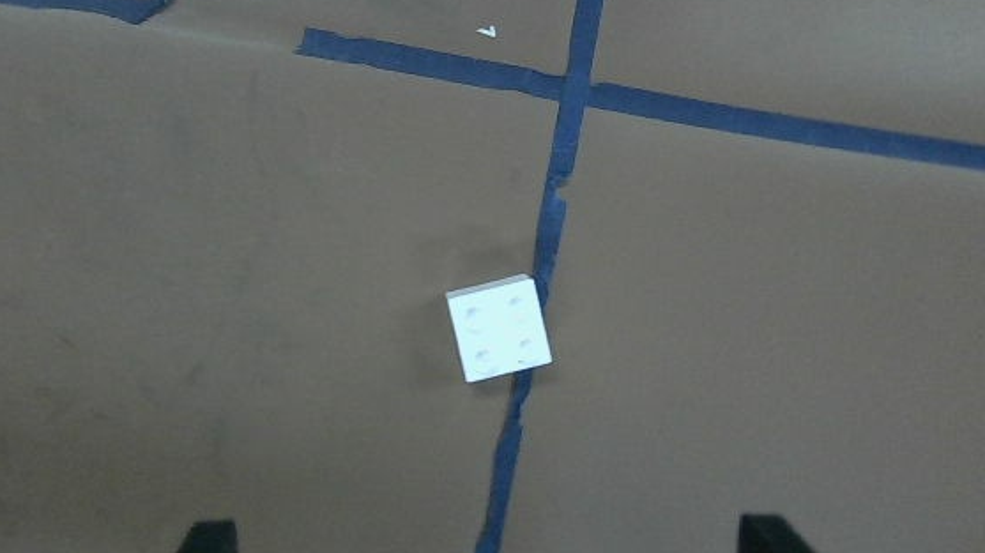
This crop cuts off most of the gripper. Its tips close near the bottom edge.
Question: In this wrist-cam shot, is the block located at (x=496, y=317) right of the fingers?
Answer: Yes.

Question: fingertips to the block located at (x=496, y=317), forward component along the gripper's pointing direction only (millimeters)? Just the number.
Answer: 137

